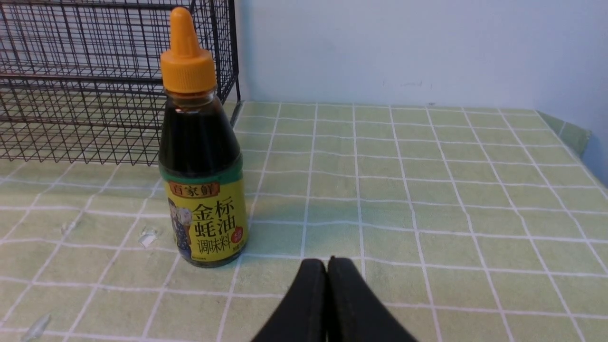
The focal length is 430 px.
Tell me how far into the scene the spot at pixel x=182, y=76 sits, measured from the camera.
~24.7 centimetres
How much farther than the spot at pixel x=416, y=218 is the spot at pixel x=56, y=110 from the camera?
~13.8 centimetres
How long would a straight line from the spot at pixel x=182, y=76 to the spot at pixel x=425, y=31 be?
~36.1 centimetres
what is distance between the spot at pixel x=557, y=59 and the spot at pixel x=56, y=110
~60.8 centimetres
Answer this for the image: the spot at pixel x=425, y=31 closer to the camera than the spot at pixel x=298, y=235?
no
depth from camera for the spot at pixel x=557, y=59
~53.1 centimetres
